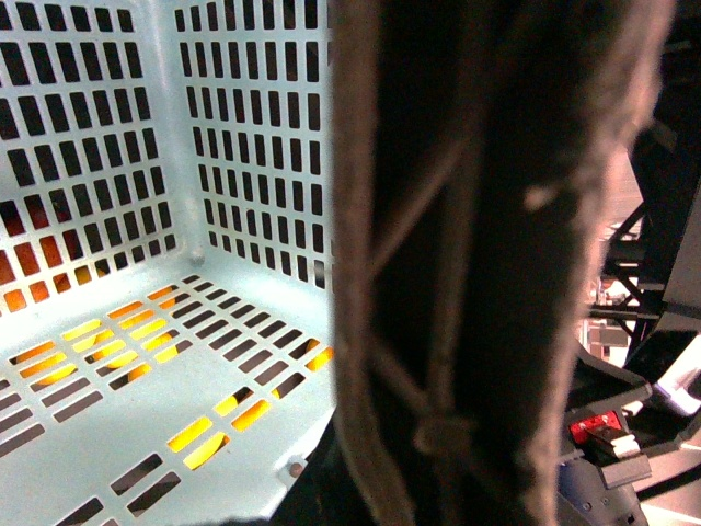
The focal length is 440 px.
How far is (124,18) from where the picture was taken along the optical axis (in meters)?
0.25

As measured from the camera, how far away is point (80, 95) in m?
0.27

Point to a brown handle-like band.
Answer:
[470, 264]

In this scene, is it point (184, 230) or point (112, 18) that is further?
point (184, 230)

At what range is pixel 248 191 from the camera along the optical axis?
30.1cm

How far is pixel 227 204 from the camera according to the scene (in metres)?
0.32

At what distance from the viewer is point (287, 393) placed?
9.65 inches

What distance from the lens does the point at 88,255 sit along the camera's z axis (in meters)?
0.29

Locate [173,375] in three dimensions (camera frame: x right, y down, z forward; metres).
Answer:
(-0.104, 0.062, 0.256)

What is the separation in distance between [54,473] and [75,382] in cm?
6.1

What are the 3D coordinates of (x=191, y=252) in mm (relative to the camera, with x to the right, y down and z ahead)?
(-127, -13, 350)

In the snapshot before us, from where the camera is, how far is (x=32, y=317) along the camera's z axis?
0.925 ft

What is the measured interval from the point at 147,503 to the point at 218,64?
9.70 inches

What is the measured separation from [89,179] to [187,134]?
0.08 m

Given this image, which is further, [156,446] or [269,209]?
[269,209]

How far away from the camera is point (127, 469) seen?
0.672 feet

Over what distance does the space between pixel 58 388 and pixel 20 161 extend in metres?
0.13
